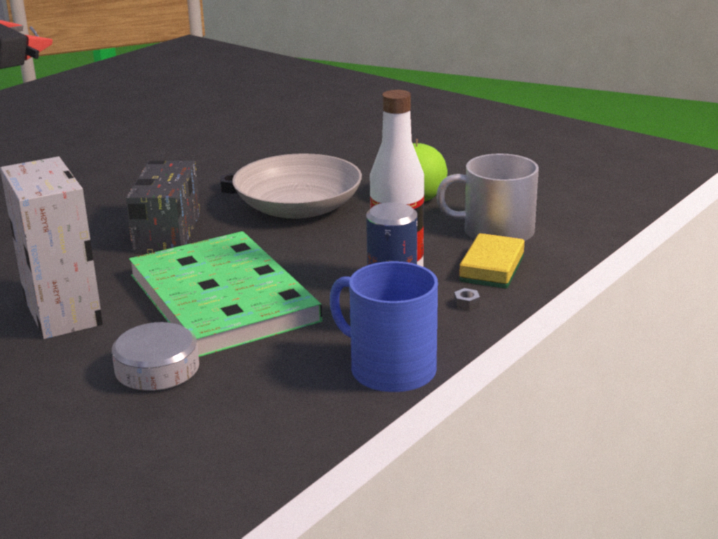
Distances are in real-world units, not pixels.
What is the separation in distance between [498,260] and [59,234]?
0.494 m

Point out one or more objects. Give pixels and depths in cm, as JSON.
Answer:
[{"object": "bowl", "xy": [297, 184], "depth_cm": 150.5}, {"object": "box", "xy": [52, 245], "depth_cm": 111.9}]

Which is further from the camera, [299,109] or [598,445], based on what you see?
[299,109]

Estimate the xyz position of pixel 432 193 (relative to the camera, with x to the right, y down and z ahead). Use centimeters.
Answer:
(9.9, -10.2, 143.6)

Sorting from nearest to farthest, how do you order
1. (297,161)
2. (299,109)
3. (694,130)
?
(297,161), (299,109), (694,130)

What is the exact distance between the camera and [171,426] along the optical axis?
3.317ft

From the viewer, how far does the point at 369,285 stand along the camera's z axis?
108.6 centimetres

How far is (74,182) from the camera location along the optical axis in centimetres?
112.2

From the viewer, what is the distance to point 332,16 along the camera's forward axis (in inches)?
170.63

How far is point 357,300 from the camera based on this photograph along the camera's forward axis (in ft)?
3.374

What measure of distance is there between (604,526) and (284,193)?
2.567 ft

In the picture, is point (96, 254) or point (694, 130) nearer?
point (96, 254)

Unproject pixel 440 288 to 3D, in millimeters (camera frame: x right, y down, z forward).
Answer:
(95, 22, 1243)

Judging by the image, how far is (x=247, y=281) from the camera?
121.9 cm

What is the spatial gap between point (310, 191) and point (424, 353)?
19.74 inches

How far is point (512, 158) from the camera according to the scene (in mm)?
1378

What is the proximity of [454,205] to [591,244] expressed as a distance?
205 millimetres

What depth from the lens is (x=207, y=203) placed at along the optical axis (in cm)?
147.4
